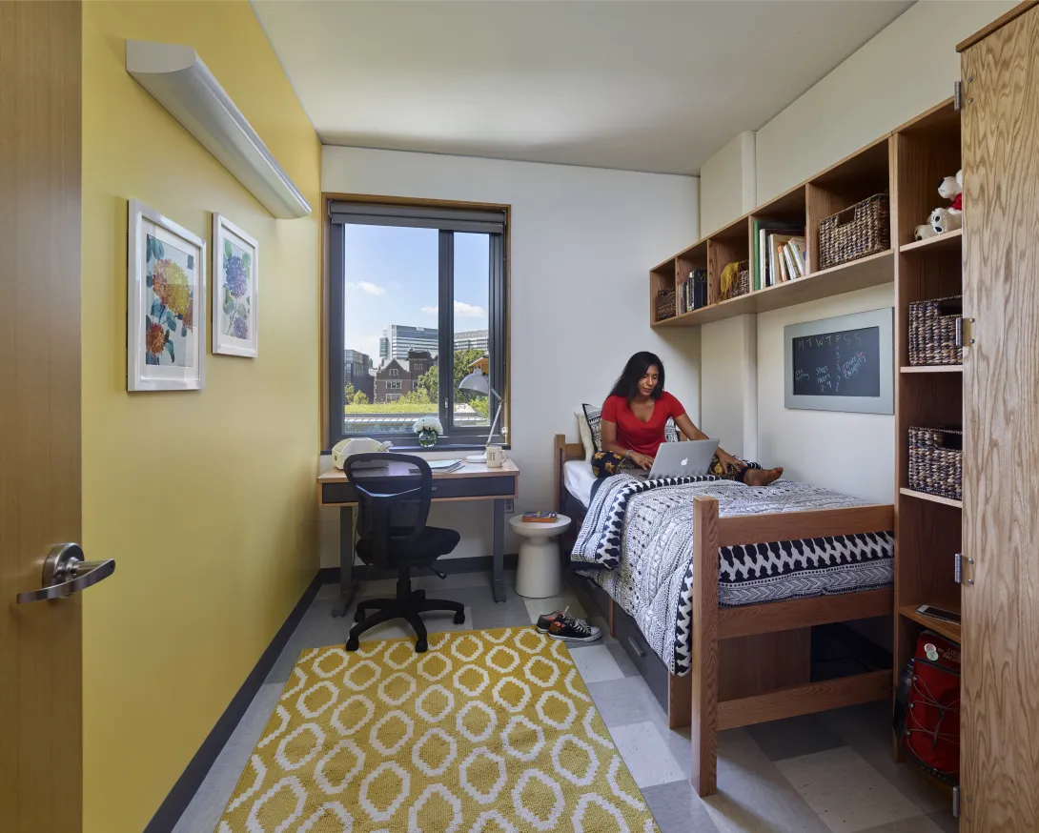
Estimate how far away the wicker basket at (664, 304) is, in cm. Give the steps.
Edges: (665, 288), (664, 319)
Real size across the view ~ 22.2 cm
Apparent size = sqrt((665 - 664)**2 + (319 - 288)**2) = 31 px
Focal length ~ 480 px
Depth = focal length * real size / apparent size = 480 * 22.2 / 31 = 343.7 cm
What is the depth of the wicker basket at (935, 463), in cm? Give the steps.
Edges: (936, 427), (936, 495)
Real size across the view ~ 21.4 cm
Apparent size = 495 - 427 = 68 px
Depth = focal length * real size / apparent size = 480 * 21.4 / 68 = 151.1 cm
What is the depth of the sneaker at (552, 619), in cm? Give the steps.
Edges: (566, 607), (543, 633)
Real size across the view ~ 18.1 cm
Apparent size = sqrt((566 - 543)**2 + (633 - 607)**2) = 35 px
Depth = focal length * real size / apparent size = 480 * 18.1 / 35 = 248.2 cm
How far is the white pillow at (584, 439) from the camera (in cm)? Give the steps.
Edges: (579, 411), (590, 461)
Real size across the view ~ 35.0 cm
Apparent size = sqrt((590 - 579)**2 + (461 - 411)**2) = 51 px
Depth = focal length * real size / apparent size = 480 * 35.0 / 51 = 329.4 cm
